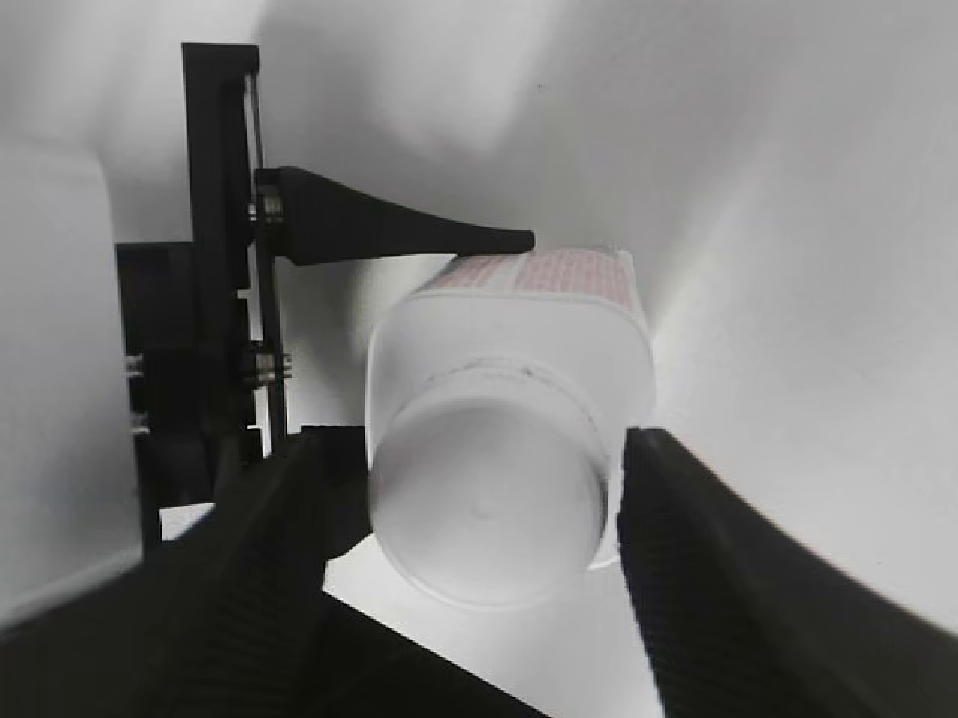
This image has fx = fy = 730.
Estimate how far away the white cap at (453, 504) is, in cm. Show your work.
Physical size: about 3.9 cm
Opposite edges: (371, 509), (604, 496)
Apparent size = sqrt((604 - 371)^2 + (509 - 496)^2) = 233 px
Depth = focal length * physical size / apparent size = 730 * 3.9 / 233 = 12.2 cm
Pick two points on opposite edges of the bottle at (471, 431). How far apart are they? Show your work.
Physical size: about 5.8 cm
Opposite edges: (366, 437), (641, 424)
Apparent size = sqrt((641 - 366)^2 + (437 - 424)^2) = 275 px
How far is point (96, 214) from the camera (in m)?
0.11
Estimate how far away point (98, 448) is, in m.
0.11
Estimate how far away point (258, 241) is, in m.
0.18
